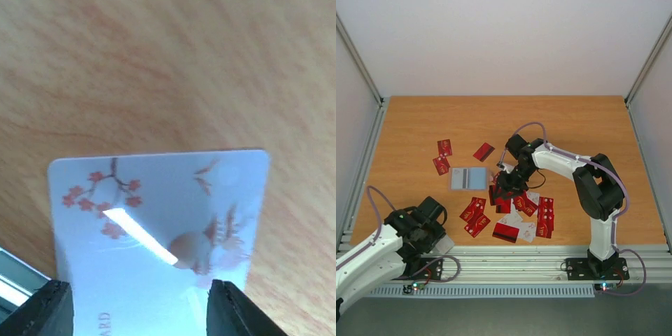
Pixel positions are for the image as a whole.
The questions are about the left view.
[INFO] measured depth of the white card at x=154, y=221 (centimeters): 9.4
[INFO] point x=255, y=296 camera range (centimeters): 11.5
[INFO] estimated 3D distance, the white card at x=154, y=221 to point x=232, y=235 (centimeters): 2.2
[INFO] point x=61, y=128 depth (centimeters): 7.9
[INFO] camera-to-point x=241, y=296 distance (centimeters): 8.4
